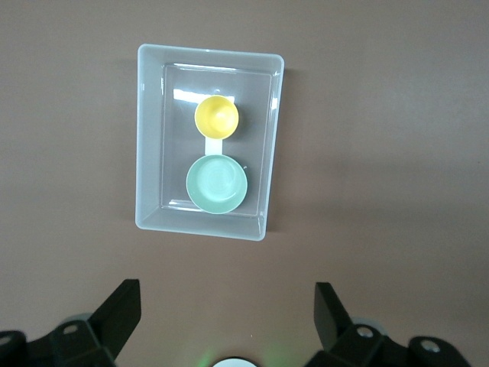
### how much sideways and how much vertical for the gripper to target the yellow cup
4.7 centimetres left and 16.3 centimetres up.

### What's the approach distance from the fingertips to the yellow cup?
40.9 centimetres.

